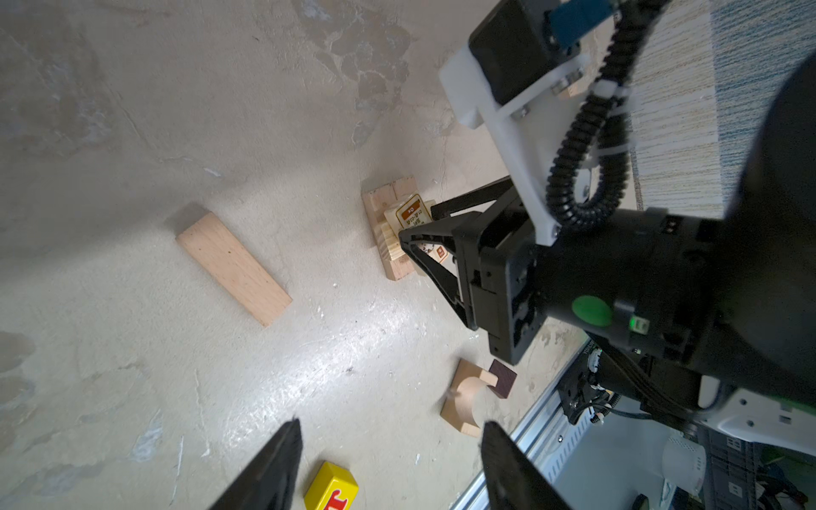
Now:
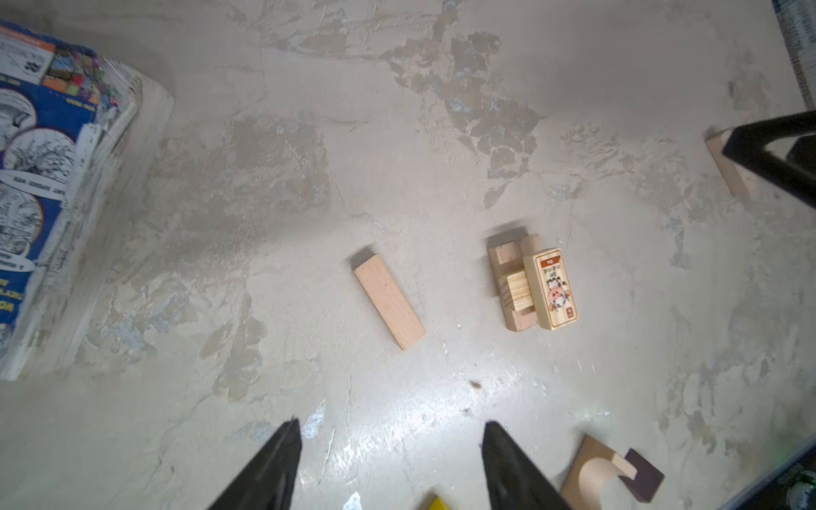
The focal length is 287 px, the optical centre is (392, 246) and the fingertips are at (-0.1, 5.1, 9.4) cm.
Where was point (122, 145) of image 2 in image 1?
out of view
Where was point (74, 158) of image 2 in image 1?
out of view
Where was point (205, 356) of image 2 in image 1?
out of view
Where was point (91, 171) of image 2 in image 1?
out of view
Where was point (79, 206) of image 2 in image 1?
out of view
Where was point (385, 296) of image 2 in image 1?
[231, 266]
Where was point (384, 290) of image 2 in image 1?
[228, 259]
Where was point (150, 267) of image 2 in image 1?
out of view
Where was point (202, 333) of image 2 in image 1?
out of view
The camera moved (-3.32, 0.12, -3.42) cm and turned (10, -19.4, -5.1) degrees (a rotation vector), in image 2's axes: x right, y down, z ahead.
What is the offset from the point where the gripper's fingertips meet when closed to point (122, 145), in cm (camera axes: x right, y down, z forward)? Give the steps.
In image 1: out of view, so can't triangulate
Depth ≈ 19.3 cm
Right of the camera ≈ -18.2 cm
Down from the camera ≈ -6.4 cm
From the fingertips = (right, down, depth) − fingertips = (-18.2, -6.4, 19.3) − (-0.1, 5.1, 9.4) = (-18.1, -11.5, 9.9) cm
Between the fingers? no
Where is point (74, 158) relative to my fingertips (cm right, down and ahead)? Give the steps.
In image 1: out of view, so can't triangulate
Depth ≈ 18.1 cm
Right of the camera ≈ -20.2 cm
Down from the camera ≈ -5.2 cm
From the fingertips = (right, down, depth) − fingertips = (-20.2, -5.2, 18.1) − (-0.1, 5.1, 9.4) = (-20.1, -10.3, 8.7) cm
Between the fingers? no
